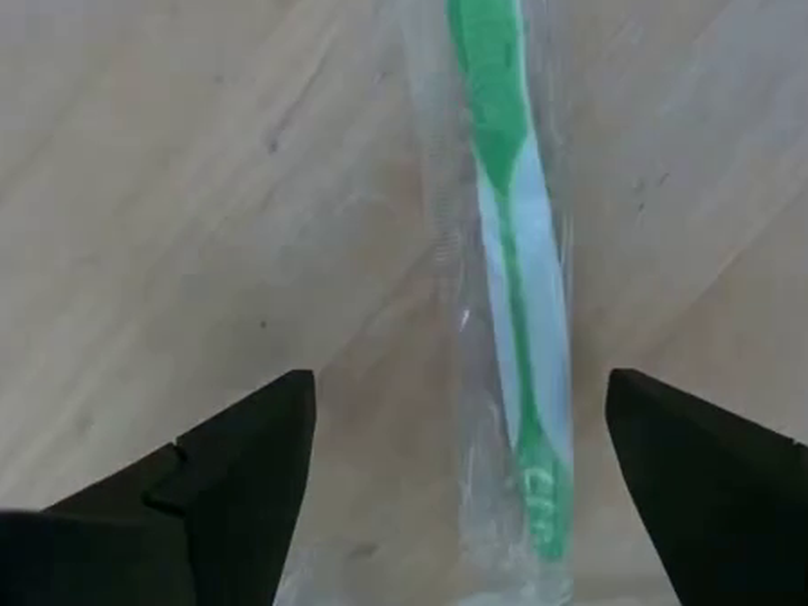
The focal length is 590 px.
Work out where to send the fingers, relative to themselves, to reach the wrapped toothbrush at pixel (518, 320).
1.2 centimetres to the right, 1.0 centimetres up, 1.1 centimetres forward
